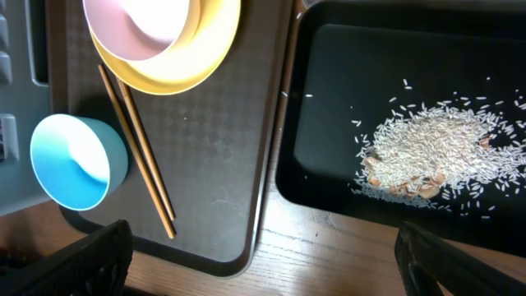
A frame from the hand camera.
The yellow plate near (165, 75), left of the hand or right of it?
Left.
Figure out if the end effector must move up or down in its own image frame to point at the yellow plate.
Up.
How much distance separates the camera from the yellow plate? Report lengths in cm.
31.0 cm.
